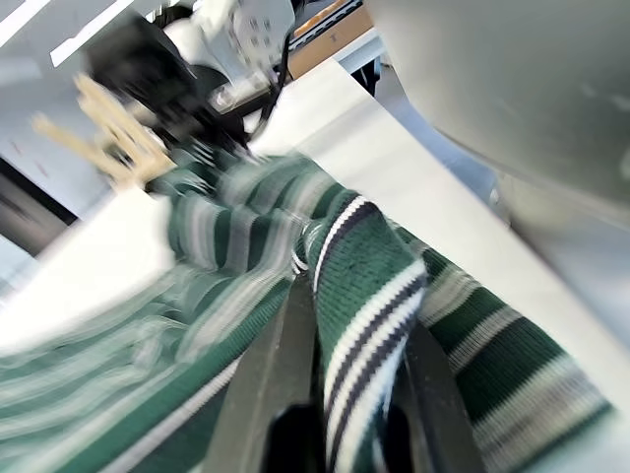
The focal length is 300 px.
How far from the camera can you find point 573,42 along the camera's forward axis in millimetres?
106

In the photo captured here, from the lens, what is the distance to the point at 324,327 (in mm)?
61

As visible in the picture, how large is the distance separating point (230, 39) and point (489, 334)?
0.301m

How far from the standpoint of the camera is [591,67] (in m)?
0.106

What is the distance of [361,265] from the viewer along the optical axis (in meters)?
0.062

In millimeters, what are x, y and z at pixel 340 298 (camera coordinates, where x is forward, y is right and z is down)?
(61, 4, 9)

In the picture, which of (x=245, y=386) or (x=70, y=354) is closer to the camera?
(x=245, y=386)

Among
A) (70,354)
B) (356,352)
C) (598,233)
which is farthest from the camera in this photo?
(70,354)

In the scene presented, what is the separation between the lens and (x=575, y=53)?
108 millimetres

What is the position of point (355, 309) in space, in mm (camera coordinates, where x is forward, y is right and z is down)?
(58, 6, 11)

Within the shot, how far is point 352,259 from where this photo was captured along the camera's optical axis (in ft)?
0.207

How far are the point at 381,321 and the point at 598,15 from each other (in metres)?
0.130

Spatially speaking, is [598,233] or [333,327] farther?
[598,233]

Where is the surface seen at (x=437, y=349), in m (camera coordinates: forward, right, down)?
(0.063, 0.024, 0.020)

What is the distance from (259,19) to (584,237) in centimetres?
29.3

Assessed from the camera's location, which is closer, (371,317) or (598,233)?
(371,317)

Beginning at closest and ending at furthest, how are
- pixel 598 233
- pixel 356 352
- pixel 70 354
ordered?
pixel 356 352
pixel 598 233
pixel 70 354

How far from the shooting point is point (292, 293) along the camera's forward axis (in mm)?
72

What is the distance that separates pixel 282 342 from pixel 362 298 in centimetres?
1.9

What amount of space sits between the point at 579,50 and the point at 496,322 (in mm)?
106

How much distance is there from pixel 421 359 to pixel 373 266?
0.83 inches

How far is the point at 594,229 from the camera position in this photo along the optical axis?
5.70 inches

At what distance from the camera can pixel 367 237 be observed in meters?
0.065
